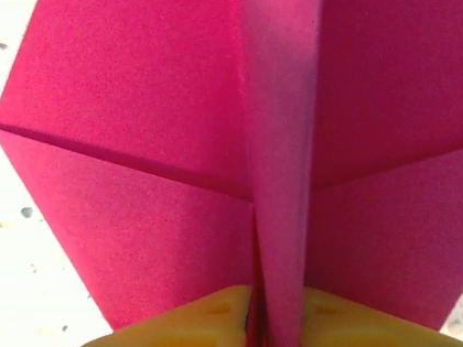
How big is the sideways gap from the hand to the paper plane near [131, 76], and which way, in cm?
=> 2.6 centimetres left or so.
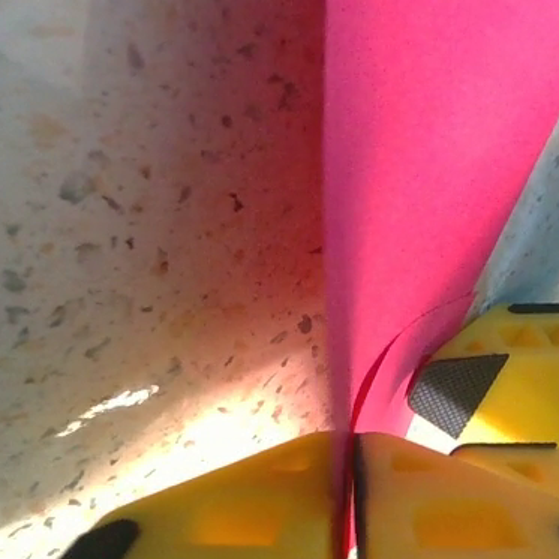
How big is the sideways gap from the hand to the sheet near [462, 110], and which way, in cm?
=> 1.9 centimetres right or so.
